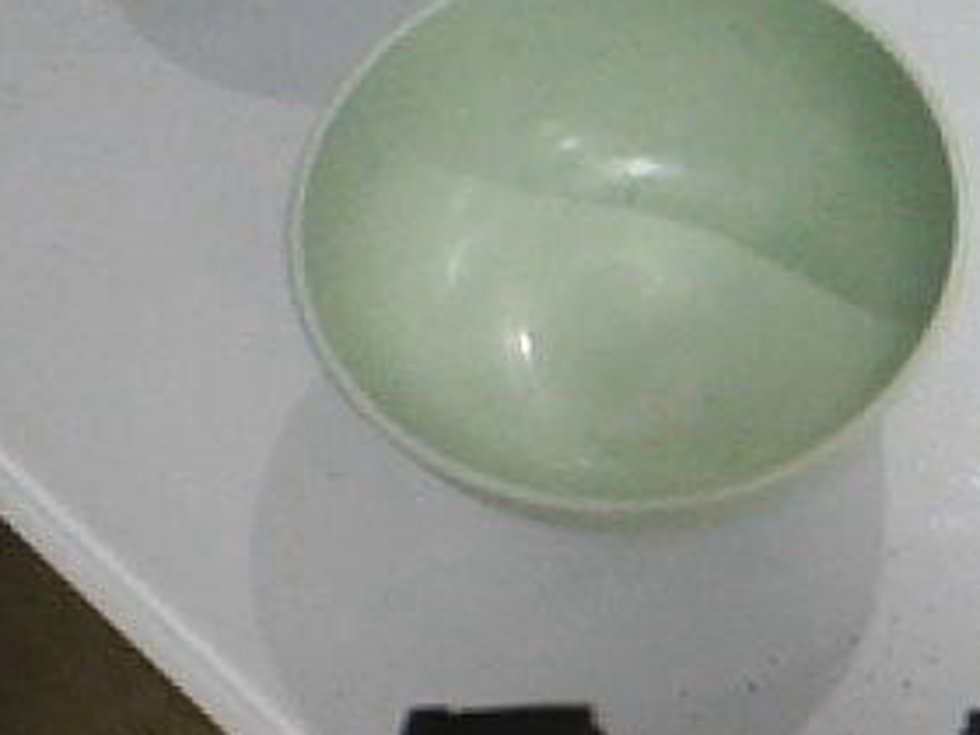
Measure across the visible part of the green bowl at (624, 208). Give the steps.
True size ≈ 12.8 cm
Opposite edges: (295, 234), (953, 234)
Size in the image = 953 - 295 = 658 px
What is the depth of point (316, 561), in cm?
36.9
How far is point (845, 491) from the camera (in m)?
0.374
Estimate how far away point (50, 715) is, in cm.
117.3
